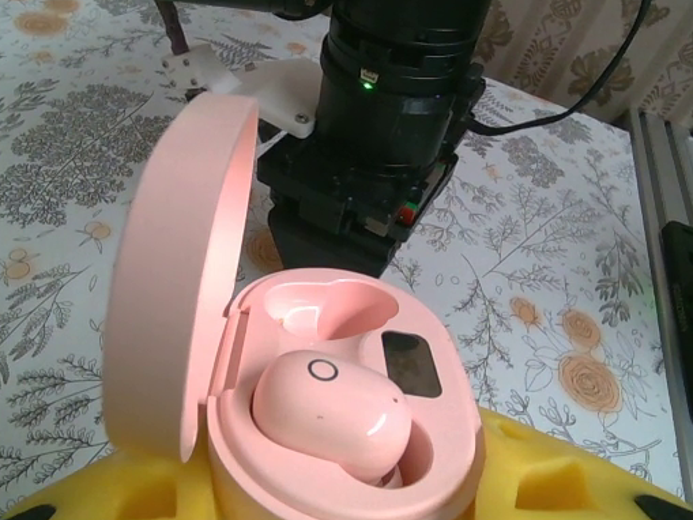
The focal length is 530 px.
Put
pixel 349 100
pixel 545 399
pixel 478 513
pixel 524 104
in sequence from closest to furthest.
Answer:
pixel 478 513, pixel 349 100, pixel 545 399, pixel 524 104

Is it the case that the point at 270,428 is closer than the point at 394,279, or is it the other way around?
the point at 270,428

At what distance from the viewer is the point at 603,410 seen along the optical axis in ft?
1.012

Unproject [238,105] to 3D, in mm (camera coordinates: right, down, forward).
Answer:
(-15, -22, 74)

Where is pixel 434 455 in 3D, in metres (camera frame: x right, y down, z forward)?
(0.011, 0.025, 0.069)

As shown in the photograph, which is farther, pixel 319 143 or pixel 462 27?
pixel 319 143

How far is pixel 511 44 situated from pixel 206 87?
46.7 cm

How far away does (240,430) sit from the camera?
0.066 meters

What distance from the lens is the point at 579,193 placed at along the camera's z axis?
455mm

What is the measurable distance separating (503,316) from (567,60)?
38.8cm

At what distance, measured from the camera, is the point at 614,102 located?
60.4 centimetres

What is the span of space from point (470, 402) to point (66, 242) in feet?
0.912

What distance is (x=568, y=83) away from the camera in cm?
60.4

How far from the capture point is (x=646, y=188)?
0.490 meters

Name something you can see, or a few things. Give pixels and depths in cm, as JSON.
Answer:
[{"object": "pink charging case", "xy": [342, 483], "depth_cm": 6.2}]

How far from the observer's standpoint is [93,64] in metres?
0.411

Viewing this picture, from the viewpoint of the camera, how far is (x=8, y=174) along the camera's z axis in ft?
1.032

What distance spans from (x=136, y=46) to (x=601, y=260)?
41.5 centimetres
